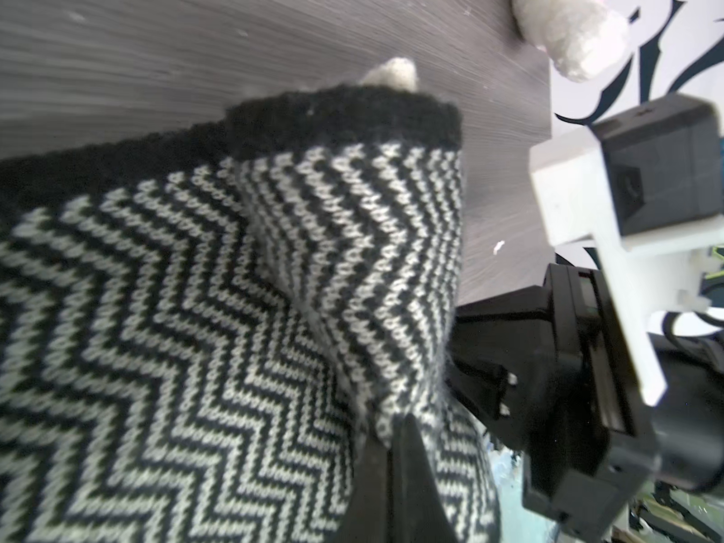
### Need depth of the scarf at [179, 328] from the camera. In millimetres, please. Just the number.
123

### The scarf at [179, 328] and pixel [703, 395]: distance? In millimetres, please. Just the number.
204

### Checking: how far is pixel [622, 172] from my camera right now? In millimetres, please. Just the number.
81

